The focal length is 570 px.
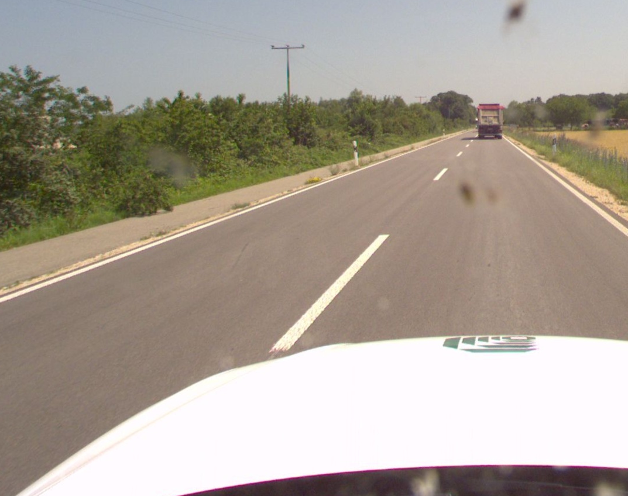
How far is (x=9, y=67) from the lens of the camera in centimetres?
4709

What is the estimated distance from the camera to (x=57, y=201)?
14.4 metres

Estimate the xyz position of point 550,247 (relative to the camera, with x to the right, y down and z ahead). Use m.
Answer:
(2.84, 0.07, 6.63)

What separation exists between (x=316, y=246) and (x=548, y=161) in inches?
661

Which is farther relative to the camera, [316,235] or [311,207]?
[311,207]

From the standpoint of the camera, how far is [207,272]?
7.14 meters

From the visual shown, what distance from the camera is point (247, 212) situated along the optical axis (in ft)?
39.8

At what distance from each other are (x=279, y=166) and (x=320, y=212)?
16.4 m

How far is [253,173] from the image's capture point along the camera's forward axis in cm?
2430

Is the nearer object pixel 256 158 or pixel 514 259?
pixel 514 259

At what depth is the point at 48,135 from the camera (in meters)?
12.8

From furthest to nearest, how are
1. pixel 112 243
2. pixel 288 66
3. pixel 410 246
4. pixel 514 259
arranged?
pixel 288 66, pixel 112 243, pixel 410 246, pixel 514 259

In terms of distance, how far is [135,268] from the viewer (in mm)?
7955

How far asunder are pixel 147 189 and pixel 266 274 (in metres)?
8.82

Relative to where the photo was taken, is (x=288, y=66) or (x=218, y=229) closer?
(x=218, y=229)

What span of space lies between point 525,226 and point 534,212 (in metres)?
1.40

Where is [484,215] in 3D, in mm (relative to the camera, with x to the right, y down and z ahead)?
(2805, -445, 9280)

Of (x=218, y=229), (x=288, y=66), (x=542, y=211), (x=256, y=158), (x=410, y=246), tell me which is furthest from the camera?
(x=288, y=66)

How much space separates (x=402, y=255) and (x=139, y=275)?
9.63 feet

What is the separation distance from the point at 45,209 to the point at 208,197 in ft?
15.5

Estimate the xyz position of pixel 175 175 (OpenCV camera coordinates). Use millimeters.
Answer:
(-4284, -2443, 20684)

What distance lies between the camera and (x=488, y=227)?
8.18 metres

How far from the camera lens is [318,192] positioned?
14876 millimetres
